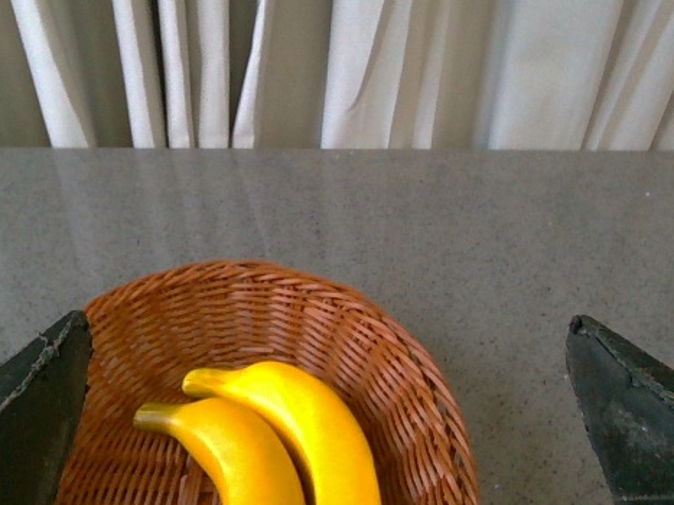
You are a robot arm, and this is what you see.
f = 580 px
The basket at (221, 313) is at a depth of 0.376 meters.
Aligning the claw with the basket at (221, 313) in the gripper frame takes 0.048 meters to the left and 0.182 meters down.
